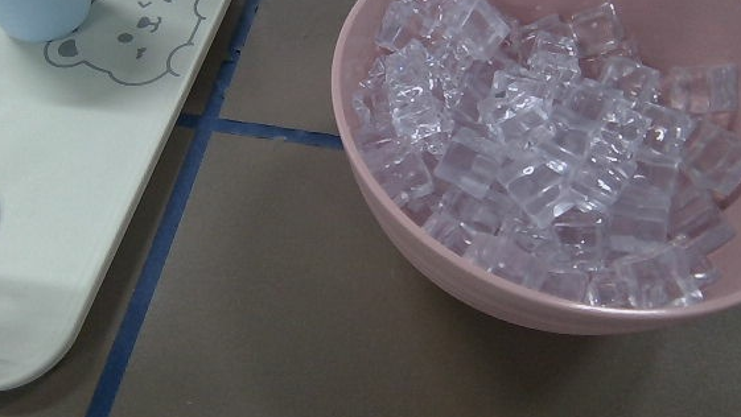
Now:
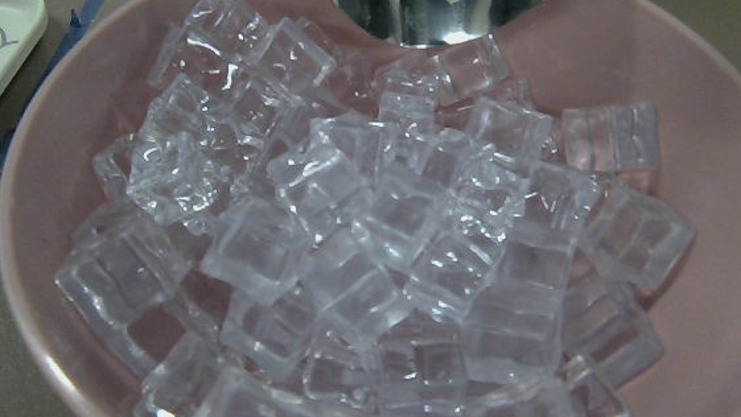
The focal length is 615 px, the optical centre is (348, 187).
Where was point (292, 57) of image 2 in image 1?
[477, 24]
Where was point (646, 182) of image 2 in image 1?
[726, 121]
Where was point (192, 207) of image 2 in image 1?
[422, 122]
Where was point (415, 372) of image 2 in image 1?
[568, 235]
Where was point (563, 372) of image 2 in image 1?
[664, 241]
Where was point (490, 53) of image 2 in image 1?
[615, 21]
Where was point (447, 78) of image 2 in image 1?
[580, 38]
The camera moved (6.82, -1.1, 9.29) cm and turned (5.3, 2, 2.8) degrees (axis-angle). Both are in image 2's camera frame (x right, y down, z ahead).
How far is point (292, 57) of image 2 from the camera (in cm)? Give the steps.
In image 1: (477, 24)
Lens distortion: small
Without the rotation = (477, 24) rotated by (-5.3, -2, -2.8) degrees = (446, 79)
Disparity in x = 446 - 292 = 154 px
Pixels from centre = 446 - 348 = 98 px
Depth = (focal length × move right - pixels from centre × move ahead) / disparity = (615 × 6.82 - 98 × 9.29) / 154 = (4194.3 - 910.42) / 154 = 3283.88 / 154 = 21.3 cm
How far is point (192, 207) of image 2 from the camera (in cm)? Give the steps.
In image 1: (422, 122)
Lens distortion: small
Without the rotation = (422, 122) rotated by (-5.3, -2, -2.8) degrees = (398, 176)
Disparity in x = 398 - 192 = 206 px
Pixels from centre = 398 - 348 = 50 px
Depth = (focal length × move right - pixels from centre × move ahead) / disparity = (615 × 6.82 - 50 × 9.29) / 206 = (4194.3 - 464.5) / 206 = 3729.8 / 206 = 18.1 cm
